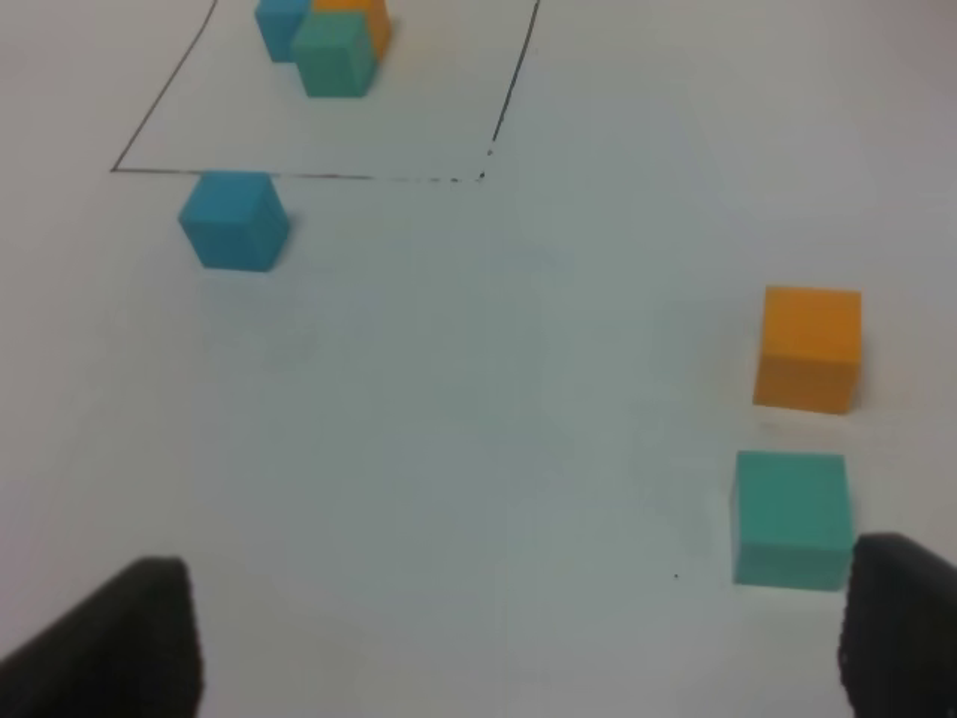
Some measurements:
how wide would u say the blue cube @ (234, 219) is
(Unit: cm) Roughly 6.1 centimeters.
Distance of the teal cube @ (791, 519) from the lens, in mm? It's 345 millimeters away.
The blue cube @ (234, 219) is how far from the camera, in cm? 48.1 centimeters, roughly.
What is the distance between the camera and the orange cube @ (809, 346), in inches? Depth: 15.3 inches.
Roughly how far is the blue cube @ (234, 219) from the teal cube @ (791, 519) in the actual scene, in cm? I'd say 31.2 centimeters.
